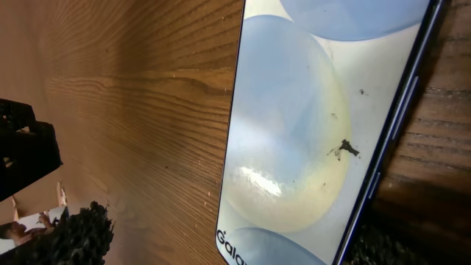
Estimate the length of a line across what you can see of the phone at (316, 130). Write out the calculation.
Physical size ≈ 7.4 cm
Endpoints: (230, 119), (395, 140)
Apparent size = √((395 - 230)² + (140 - 119)²) = 166 px
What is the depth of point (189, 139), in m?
0.175
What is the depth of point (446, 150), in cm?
7.4
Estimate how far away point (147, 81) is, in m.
0.206
